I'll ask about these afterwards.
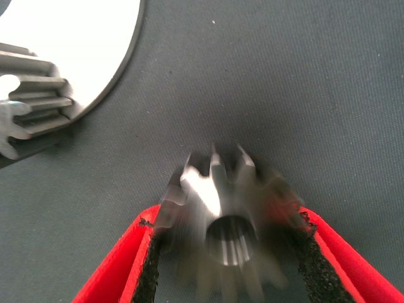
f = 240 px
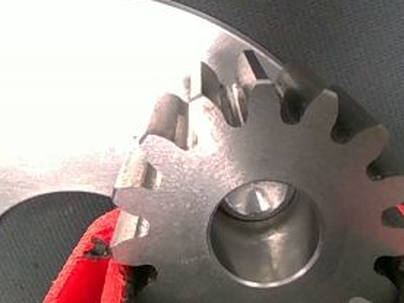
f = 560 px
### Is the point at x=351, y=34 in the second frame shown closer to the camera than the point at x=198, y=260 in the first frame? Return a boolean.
False

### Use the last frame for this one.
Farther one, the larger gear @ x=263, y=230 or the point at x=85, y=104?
The point at x=85, y=104.

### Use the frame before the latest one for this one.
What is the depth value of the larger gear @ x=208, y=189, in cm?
7.4 centimetres.

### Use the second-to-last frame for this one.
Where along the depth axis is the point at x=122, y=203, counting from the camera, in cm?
11.3 centimetres.

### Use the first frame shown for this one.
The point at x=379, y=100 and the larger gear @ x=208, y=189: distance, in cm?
8.9 centimetres.

